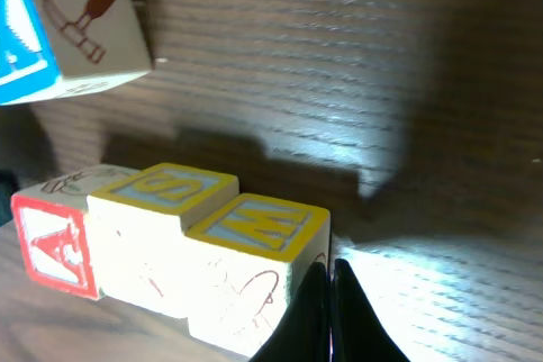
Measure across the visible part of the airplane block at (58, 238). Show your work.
Physical span: about 3.6 cm
Edges: (46, 285), (78, 171)
Apparent span = sqrt((78 - 46)^2 + (285 - 171)^2) = 118 px
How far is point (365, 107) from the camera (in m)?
0.093
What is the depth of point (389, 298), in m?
0.107
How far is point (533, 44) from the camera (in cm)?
7.7
